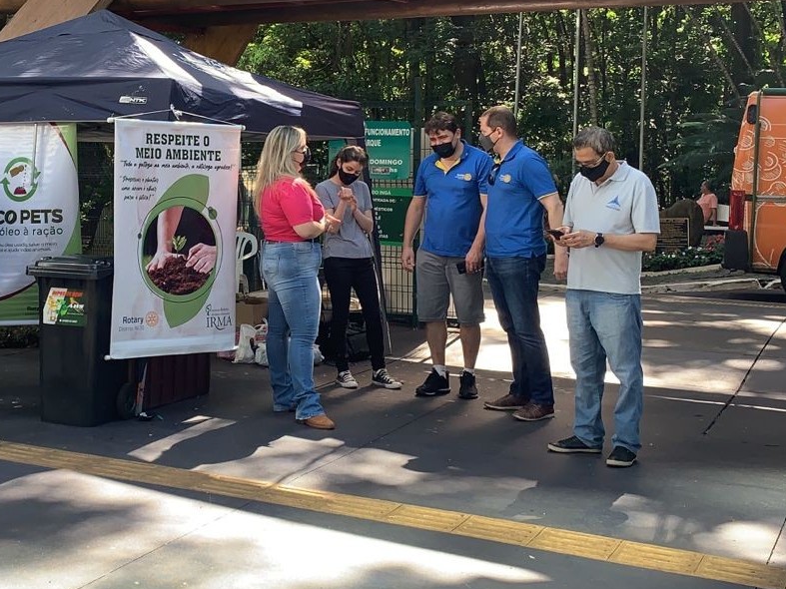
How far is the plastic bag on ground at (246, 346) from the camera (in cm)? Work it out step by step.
Edge pixels: (249, 324), (242, 363)
Physical span: about 32.3 cm
Apparent span = sqrt((249 - 242)^2 + (363 - 324)^2) = 40 px
Focal length: about 1090 px
Distance from the camera = focal length * physical span / apparent span = 1090 * 32.3 / 40 = 880.2 cm
